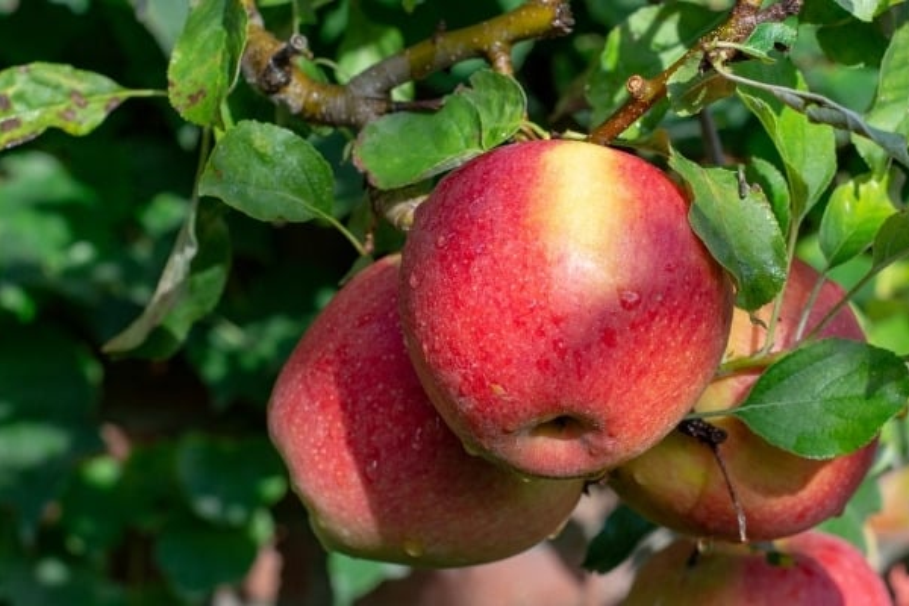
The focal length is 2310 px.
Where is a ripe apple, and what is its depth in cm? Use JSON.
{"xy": [561, 305], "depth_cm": 52.2}
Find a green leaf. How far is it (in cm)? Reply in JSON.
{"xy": [826, 397], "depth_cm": 57.6}
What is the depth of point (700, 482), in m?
0.600
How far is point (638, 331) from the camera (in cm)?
53.0
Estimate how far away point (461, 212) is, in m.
0.539
